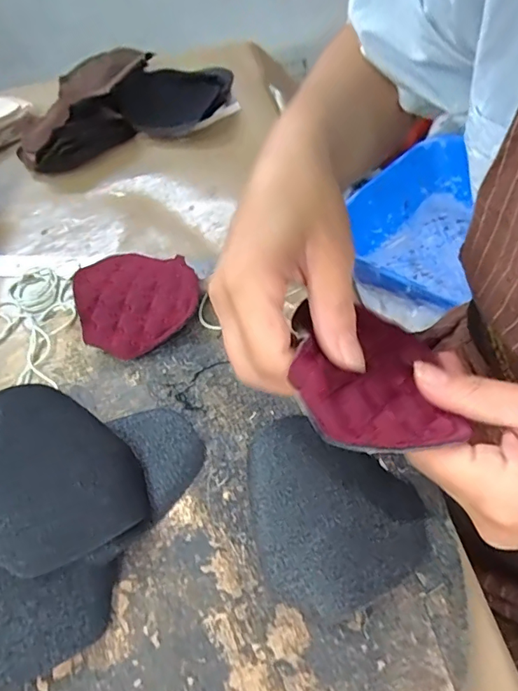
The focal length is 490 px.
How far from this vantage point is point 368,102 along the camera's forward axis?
31.9 cm

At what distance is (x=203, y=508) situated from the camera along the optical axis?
0.275 meters

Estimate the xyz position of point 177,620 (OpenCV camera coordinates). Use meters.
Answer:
(-0.040, 0.136, 0.243)

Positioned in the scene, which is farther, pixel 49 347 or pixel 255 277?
pixel 49 347

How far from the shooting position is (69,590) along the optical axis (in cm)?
24.1

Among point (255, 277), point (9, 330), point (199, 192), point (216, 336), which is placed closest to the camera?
point (255, 277)

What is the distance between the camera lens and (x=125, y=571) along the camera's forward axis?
0.851 ft

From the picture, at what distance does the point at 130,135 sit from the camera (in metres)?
0.521

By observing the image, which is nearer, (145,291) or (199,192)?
(145,291)

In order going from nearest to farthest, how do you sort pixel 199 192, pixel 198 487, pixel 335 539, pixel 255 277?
pixel 255 277
pixel 335 539
pixel 198 487
pixel 199 192

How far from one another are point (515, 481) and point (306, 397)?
8.5 centimetres

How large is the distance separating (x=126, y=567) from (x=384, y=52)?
337 mm

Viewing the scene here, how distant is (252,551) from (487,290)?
0.202 meters

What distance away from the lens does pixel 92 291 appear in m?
0.357

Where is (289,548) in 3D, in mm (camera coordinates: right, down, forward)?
(16, 104, 253)

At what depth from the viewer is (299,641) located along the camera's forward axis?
0.232 m

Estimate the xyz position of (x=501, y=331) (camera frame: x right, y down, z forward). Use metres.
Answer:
(0.139, -0.008, 0.284)

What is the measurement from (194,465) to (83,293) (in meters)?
0.155

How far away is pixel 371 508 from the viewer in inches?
10.18

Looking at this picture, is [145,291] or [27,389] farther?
[145,291]

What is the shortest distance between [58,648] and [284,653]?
10.5cm

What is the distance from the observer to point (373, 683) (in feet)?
0.718
